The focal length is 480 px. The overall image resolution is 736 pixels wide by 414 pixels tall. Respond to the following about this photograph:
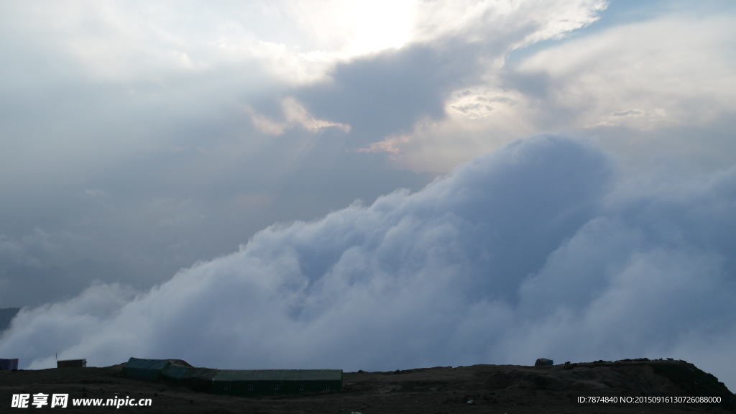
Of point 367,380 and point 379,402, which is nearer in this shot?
point 379,402

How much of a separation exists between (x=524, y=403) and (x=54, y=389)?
34989mm

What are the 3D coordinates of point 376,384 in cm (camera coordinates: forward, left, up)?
(4619, -79, -1691)

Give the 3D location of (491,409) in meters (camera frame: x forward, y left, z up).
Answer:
(35.31, -8.99, -14.76)

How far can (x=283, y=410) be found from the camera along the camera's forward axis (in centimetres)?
3512

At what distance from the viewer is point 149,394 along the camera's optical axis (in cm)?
3684

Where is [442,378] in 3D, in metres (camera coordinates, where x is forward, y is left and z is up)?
(47.78, -7.34, -16.92)

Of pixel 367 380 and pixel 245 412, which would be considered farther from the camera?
pixel 367 380

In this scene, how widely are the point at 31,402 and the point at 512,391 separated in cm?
3548

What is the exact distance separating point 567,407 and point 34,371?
46636 mm

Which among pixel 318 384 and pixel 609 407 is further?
pixel 318 384

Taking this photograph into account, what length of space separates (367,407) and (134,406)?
16325 mm

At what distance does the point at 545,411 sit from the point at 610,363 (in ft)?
57.8

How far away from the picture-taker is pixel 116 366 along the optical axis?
160 feet

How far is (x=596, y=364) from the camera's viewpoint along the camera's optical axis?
47.8 m

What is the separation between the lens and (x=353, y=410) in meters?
35.7

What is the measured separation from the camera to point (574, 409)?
1385 inches

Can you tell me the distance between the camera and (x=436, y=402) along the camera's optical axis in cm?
3772

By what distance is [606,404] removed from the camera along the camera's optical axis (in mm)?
37000

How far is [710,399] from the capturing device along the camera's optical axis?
40406 mm

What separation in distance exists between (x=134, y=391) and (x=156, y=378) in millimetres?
6715
